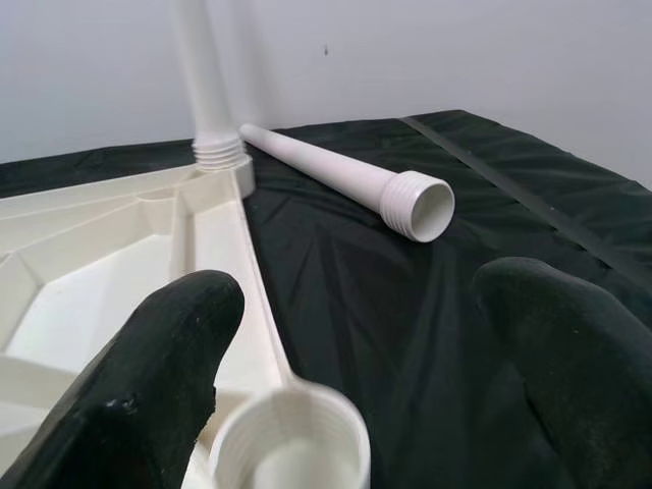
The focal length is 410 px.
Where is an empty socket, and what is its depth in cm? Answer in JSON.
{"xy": [290, 443], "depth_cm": 18.5}
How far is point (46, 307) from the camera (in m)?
0.299
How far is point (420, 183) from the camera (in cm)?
29.7
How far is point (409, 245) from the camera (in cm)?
33.2
